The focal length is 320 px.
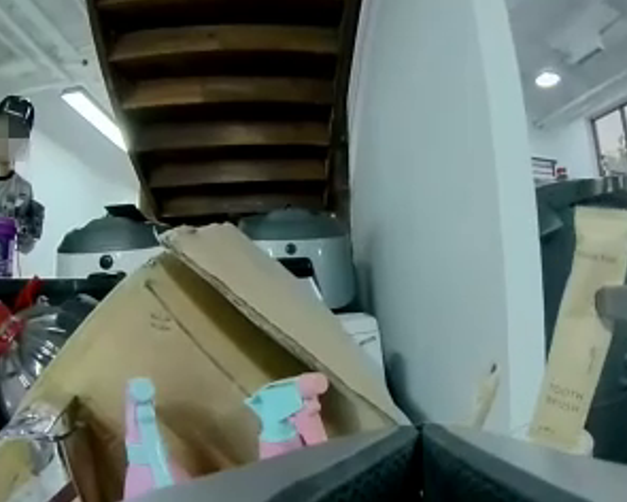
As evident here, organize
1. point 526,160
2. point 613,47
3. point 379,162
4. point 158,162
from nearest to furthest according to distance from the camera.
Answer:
1. point 526,160
2. point 379,162
3. point 158,162
4. point 613,47

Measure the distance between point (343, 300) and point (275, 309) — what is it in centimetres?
101.7

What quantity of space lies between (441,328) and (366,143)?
1254mm

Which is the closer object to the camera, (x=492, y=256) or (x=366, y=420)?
(x=366, y=420)

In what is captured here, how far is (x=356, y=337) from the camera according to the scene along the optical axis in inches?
35.32

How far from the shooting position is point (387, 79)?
1303mm

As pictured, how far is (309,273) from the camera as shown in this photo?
1255mm

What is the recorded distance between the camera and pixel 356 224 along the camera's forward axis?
7.264ft

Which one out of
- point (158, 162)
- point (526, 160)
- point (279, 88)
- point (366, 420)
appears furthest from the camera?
point (158, 162)

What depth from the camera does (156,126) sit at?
73.19 inches

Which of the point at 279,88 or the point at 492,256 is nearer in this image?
the point at 492,256

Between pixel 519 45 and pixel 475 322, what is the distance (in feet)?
19.113

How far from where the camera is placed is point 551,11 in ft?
10.882

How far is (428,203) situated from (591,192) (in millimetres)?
456

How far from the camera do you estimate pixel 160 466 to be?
180mm

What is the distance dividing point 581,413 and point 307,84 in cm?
184.0

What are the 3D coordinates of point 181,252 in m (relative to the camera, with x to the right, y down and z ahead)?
(-0.089, 0.000, 0.224)

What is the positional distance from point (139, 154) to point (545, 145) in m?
6.211

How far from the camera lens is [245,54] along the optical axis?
1.520 metres

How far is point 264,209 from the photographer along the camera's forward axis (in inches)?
89.15

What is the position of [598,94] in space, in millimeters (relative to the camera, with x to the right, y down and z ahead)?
(4967, -3127, 4100)

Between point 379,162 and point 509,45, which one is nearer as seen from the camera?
point 509,45

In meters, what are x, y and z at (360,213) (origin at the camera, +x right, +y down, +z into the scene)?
(0.290, -0.240, 2.046)
